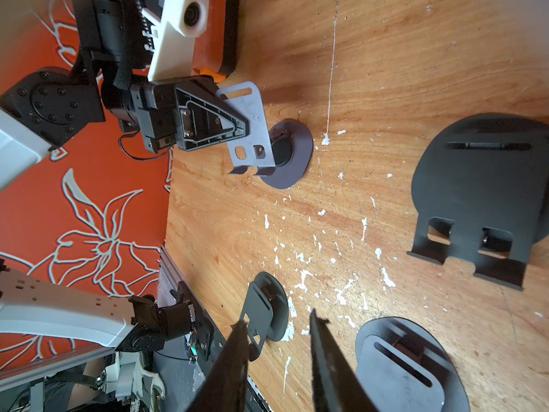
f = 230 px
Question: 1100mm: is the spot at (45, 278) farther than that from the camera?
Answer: nope

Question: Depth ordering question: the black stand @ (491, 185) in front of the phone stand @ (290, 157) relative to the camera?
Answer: yep

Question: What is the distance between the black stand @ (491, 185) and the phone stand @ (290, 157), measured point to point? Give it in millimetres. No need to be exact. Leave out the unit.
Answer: 196

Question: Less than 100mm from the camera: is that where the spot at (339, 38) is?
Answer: nope

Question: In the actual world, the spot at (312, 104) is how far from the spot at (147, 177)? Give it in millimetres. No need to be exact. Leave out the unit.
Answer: 613

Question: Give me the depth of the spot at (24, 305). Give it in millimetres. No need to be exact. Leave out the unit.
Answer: 327

